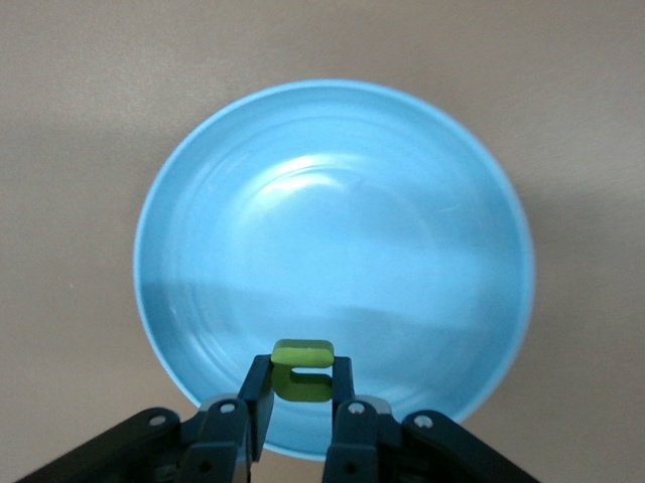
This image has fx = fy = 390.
Q1. How far off is the blue plate at [333, 151] from point [396, 305]? Roughly is fine.
A1. 0.09 m

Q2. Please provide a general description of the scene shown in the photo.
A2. A round, light blue plate rests on a plain greyish-brown surface. In the lower part of the view, a black two-fingered gripper holds a small green object with a notch in one side. Light reflects off the glossy plate.

Q3. What is the depth value of point [310, 448]? Roughly is fine.
A3. 0.22 m

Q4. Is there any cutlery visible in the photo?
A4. No, there is no cutlery.

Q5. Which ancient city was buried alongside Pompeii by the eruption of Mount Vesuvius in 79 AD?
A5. Herculaneum was also buried by that eruption.

Q6. how far away is point [425, 63] from point [310, 448]
Roughly is fine.
A6. 0.21 m

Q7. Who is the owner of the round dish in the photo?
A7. The photo cannot show who owns it.

